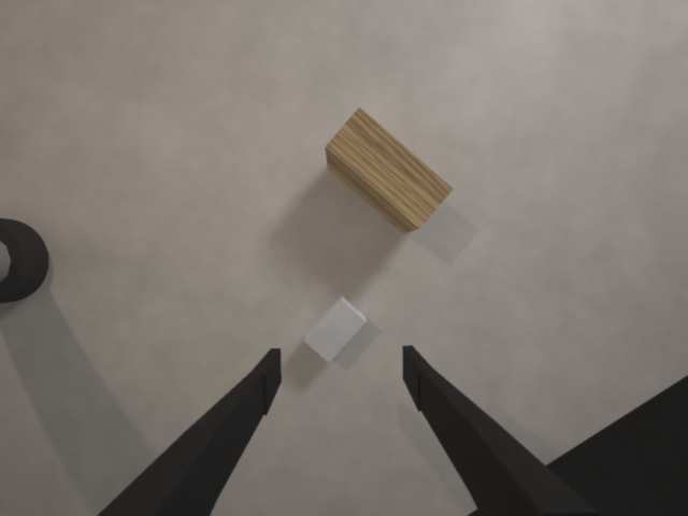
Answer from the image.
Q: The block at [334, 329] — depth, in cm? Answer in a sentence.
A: The block at [334, 329] is at a depth of 26.0 cm.
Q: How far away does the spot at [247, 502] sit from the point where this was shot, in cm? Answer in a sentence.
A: The camera sees the spot at [247, 502] at a depth of 28.6 cm.
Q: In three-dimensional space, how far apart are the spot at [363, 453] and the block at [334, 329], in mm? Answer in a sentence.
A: As the crow flies, the spot at [363, 453] to the block at [334, 329] is 153 mm.
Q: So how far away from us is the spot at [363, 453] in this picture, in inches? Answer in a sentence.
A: The camera is separated from the spot at [363, 453] by 11.4 in.
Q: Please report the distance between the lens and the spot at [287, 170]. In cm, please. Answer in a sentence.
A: The range from the camera to the spot at [287, 170] is 28.2 cm.
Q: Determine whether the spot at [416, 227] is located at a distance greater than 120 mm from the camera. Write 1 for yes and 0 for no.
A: 1
